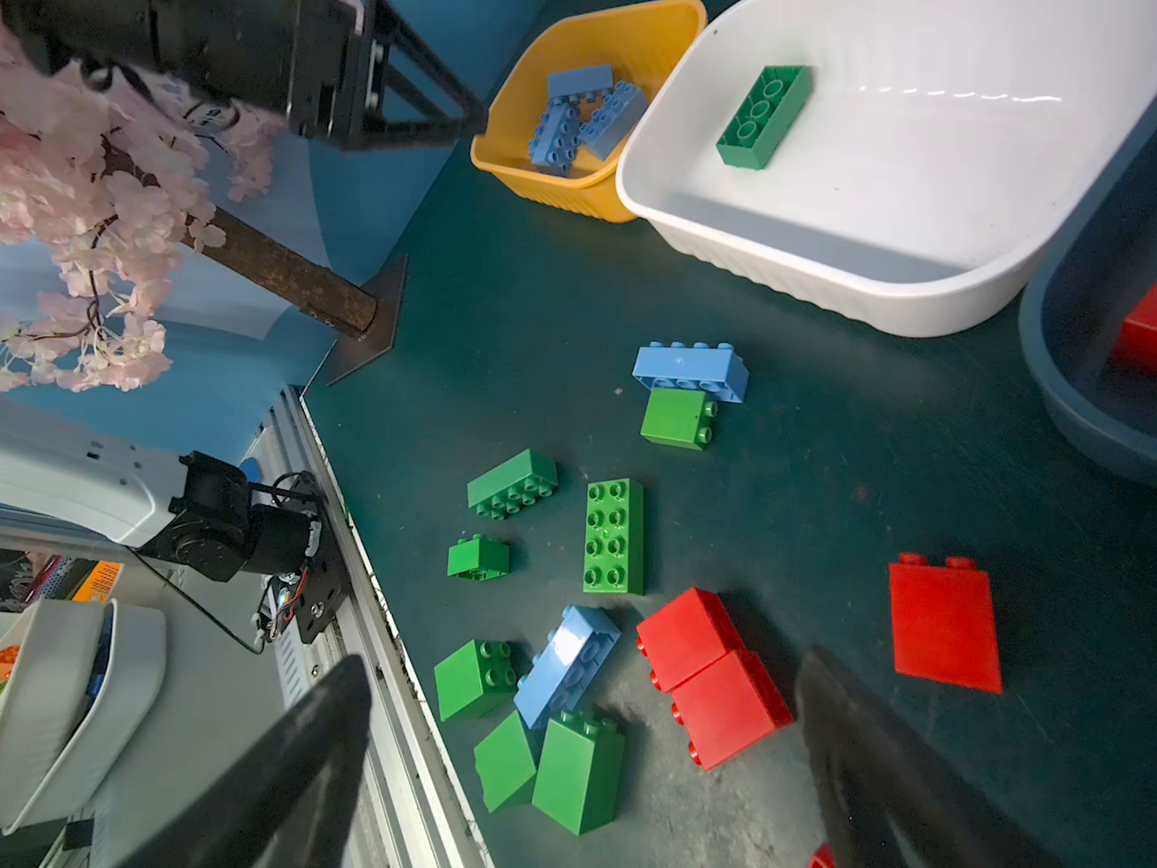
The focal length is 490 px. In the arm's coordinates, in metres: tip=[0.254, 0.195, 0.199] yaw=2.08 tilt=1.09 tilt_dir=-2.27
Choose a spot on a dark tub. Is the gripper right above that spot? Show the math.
Dark tub: at (1093, 430)
Spot straight below the gripper: (794, 683)
Error right in the picture ≈ 0.120 m
Error up in the picture ≈ 0.063 m
Picture right, in the arm's axes = (cos(yaw), sin(yaw)) = (cos(2.08), sin(2.08)) = (-0.487, 0.873)
Picture up, in the arm's axes = (-sin(yaw), cos(yaw)) = (-0.873, -0.487)
Move = error right × picture right + error up × picture up = 0.120 × (-0.487, 0.873) + 0.063 × (-0.873, -0.487) = (-0.113, 0.074) m
Goal = tip + move = (0.254, 0.195) + (-0.113, 0.074) = (0.141, 0.269) m
Length of the move = √((-0.113)² + 0.074²) = 0.135 m
Lined up (within 0.02 m)? 0.135 ≥ 0.02, so no
